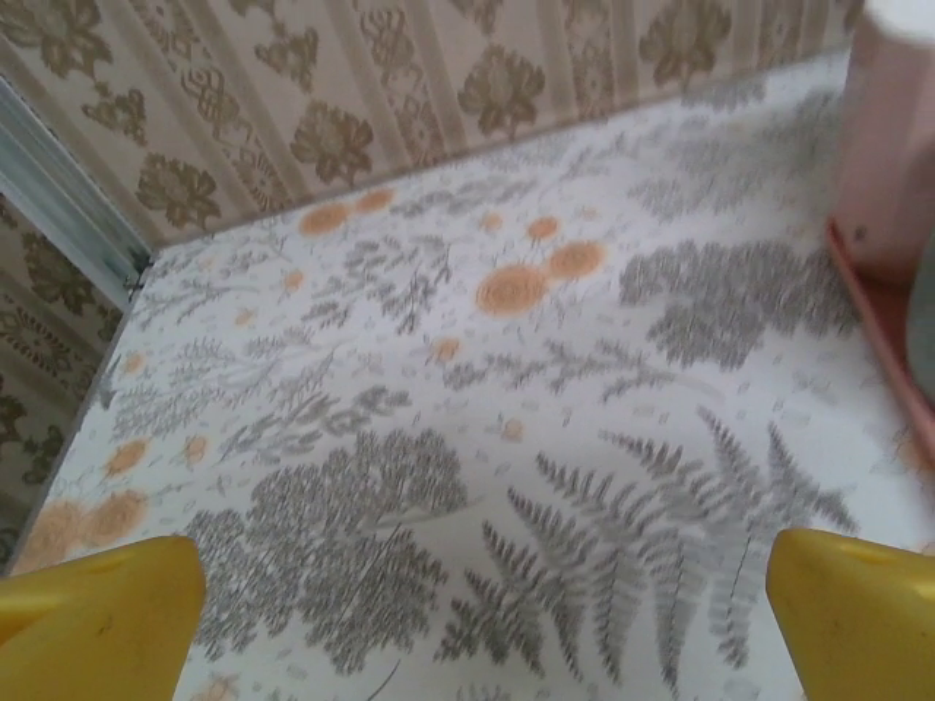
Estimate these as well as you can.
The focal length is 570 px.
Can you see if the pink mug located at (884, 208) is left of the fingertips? No
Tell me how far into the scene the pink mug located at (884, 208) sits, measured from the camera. ~22.1 centimetres
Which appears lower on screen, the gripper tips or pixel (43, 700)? Pixel (43, 700)
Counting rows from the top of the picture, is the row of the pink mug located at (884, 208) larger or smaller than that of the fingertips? Smaller
